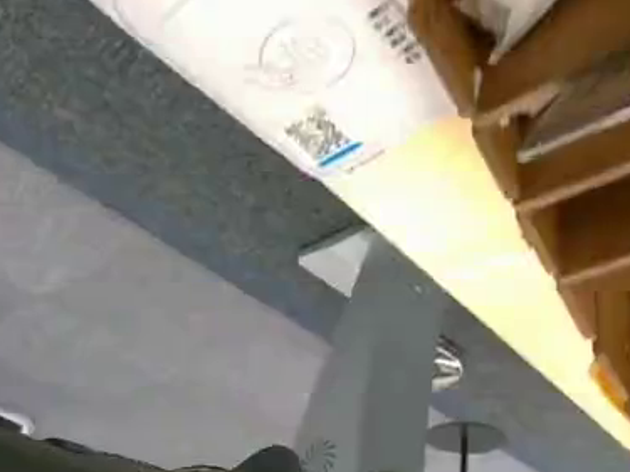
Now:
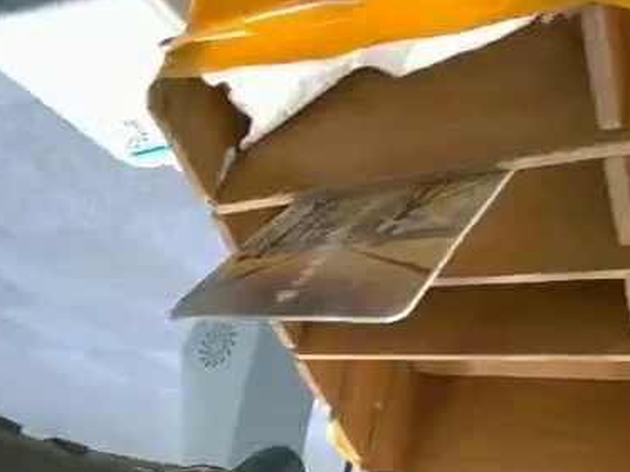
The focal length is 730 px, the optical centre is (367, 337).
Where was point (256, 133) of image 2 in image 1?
[508, 41]
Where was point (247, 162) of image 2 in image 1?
[498, 75]
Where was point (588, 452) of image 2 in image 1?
out of view
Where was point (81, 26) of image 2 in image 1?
[293, 15]
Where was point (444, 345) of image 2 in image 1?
out of view
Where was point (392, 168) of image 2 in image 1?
out of view
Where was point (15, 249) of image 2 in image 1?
[98, 416]
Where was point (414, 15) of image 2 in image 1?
out of view
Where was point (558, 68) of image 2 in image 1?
out of view
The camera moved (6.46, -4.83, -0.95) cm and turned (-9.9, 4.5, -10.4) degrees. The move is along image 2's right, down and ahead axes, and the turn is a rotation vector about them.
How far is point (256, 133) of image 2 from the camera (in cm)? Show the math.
Match in image 1: (508, 41)
Lens distortion: small
Corrected for the turn = (508, 41) rotated by (9.9, -4.5, 10.4) degrees = (526, -83)
Shift in x = 526 − 256 = 270 px
Pixels from centre = 526 − 367 = 159 px
Depth = (focal length × move right − pixels from centre × move ahead) ÷ shift = (730 × 6.46 − 159 × (-0.95)) ÷ 270 = (4715.8 − (-151.05)) ÷ 270 = 4866.85 ÷ 270 = 18.0 cm
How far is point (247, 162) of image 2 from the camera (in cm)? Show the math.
Match in image 1: (498, 75)
Lens distortion: small
Corrected for the turn = (498, 75) rotated by (9.9, -4.5, 10.4) degrees = (507, -47)
Shift in x = 507 − 247 = 260 px
Pixels from centre = 507 − 367 = 140 px
Depth = (focal length × move right − pixels from centre × move ahead) ÷ shift = (730 × 6.46 − 140 × (-0.95)) ÷ 260 = (4715.8 − (-133)) ÷ 260 = 4848.8 ÷ 260 = 18.6 cm
